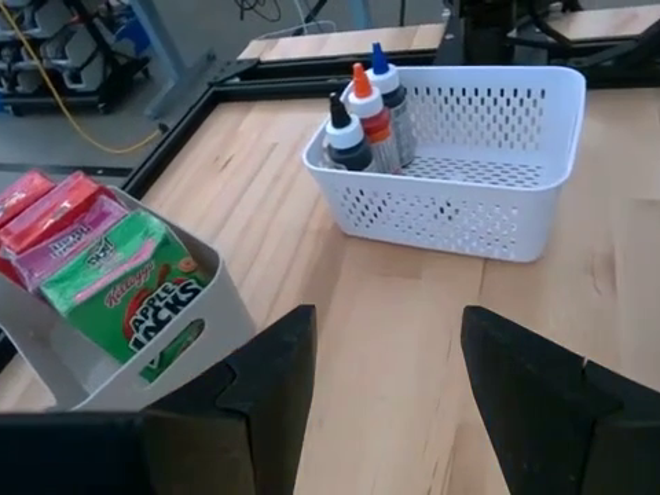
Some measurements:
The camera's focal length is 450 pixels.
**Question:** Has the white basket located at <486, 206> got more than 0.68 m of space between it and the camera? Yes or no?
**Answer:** No

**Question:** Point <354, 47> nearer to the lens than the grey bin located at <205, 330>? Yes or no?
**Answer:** No

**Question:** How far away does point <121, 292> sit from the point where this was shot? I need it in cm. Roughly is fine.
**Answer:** It's roughly 27 cm from the lens.

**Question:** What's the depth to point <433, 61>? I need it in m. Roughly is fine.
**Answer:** Its depth is about 0.56 m.

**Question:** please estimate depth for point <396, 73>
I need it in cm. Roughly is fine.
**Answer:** 39 cm, roughly.

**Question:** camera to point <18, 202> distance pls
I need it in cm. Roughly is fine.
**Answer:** Close to 33 cm.

